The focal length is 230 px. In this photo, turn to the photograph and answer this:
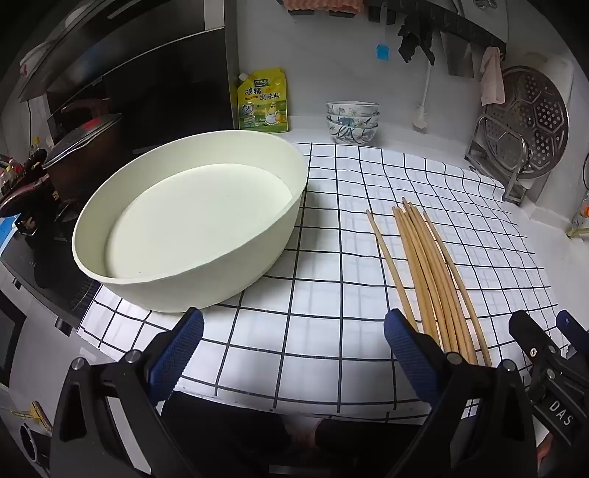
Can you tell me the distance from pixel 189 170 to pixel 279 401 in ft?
1.17

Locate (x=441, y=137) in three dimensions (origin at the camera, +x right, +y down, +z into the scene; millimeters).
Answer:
(423, -315, 492)

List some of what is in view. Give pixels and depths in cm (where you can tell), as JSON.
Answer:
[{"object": "lidded pot", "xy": [74, 146]}, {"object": "chopsticks", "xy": [430, 279], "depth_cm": 21.6}, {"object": "wide cream basin", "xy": [191, 220], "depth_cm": 25.4}]

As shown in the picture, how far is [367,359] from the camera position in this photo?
0.548 feet

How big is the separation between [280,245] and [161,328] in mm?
143

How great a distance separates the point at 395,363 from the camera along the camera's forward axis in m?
0.16

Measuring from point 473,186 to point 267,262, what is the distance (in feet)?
1.53

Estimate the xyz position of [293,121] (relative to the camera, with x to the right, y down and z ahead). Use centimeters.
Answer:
(-0.2, -32.8, 52.9)

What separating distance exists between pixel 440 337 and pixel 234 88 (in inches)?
24.38

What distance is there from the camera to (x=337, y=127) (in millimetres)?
419

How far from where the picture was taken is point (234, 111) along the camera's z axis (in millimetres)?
471

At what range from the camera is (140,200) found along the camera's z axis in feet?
0.95

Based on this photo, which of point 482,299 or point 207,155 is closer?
point 482,299

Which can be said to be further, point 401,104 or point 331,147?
point 401,104

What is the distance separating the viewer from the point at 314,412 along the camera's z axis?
0.13 meters

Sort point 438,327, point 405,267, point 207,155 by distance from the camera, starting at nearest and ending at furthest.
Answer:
point 438,327, point 405,267, point 207,155

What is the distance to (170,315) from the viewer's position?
191 mm

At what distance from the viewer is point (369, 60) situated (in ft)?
1.27
